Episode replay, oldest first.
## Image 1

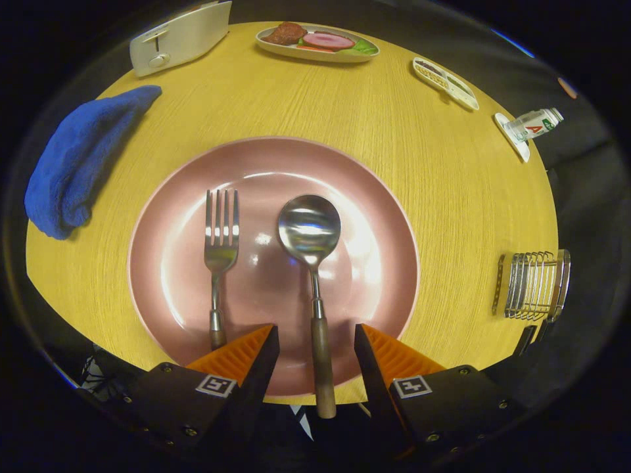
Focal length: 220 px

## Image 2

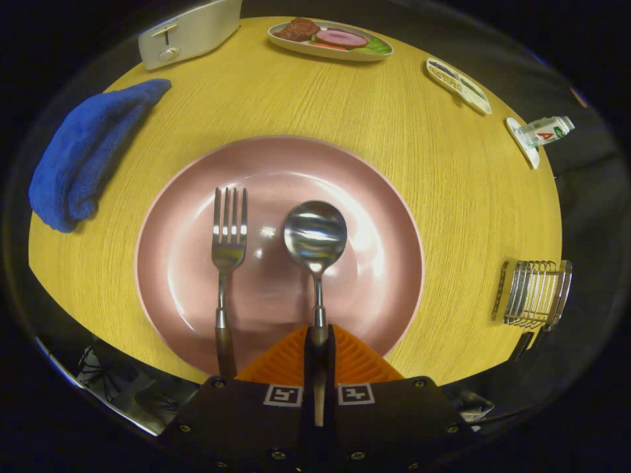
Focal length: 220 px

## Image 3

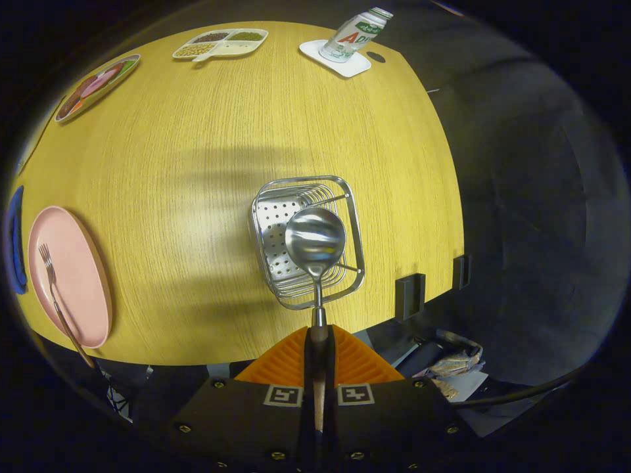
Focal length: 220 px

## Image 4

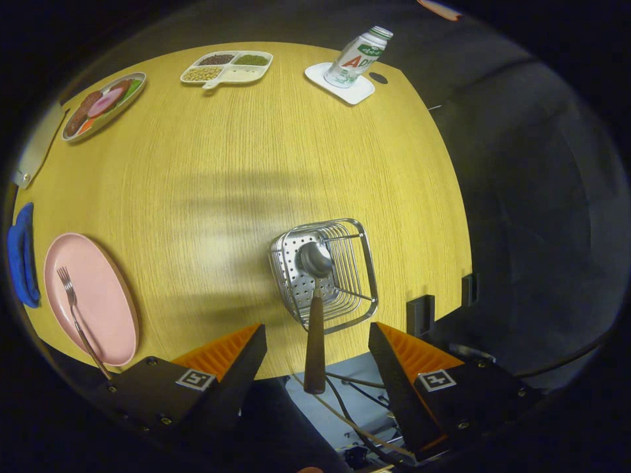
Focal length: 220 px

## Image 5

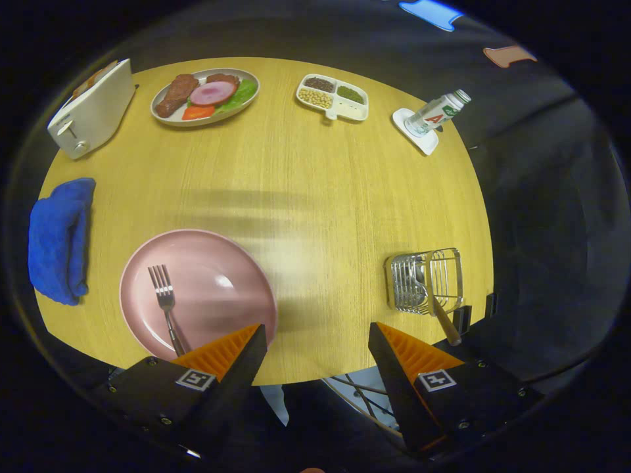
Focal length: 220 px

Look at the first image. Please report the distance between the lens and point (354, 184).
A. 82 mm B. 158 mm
B
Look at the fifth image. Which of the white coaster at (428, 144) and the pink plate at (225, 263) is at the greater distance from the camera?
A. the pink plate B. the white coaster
B
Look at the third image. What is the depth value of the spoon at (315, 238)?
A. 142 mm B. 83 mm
A
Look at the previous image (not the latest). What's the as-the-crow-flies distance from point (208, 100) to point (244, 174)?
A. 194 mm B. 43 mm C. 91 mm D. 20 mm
A
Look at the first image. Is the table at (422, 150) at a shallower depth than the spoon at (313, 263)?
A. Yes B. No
B
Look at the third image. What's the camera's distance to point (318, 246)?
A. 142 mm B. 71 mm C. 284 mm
A
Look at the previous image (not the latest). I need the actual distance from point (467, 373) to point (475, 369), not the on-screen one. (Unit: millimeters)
6 mm.
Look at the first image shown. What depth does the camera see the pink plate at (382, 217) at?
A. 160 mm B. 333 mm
A
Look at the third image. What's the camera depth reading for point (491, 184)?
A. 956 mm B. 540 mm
B
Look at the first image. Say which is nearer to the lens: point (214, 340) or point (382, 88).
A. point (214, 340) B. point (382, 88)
A
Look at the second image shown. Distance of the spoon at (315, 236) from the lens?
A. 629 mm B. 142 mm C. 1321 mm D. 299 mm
B
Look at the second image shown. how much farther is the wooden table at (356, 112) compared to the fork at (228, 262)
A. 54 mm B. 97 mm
A
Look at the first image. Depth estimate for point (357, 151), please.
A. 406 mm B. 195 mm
B
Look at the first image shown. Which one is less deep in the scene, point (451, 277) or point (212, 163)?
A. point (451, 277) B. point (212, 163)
B
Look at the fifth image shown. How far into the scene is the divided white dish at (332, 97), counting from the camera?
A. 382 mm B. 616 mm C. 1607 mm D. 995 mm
A
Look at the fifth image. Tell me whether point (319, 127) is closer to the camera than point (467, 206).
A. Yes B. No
A
